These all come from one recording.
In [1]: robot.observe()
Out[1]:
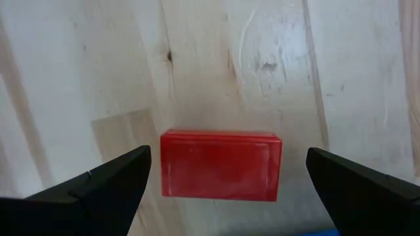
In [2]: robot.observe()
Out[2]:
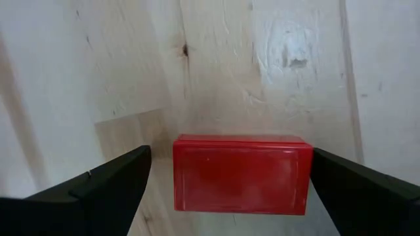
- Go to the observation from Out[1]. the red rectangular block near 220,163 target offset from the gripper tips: Left: 0.5 centimetres / down: 0.5 centimetres / back: 0.0 centimetres
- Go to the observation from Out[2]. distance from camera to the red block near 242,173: 9.3 centimetres
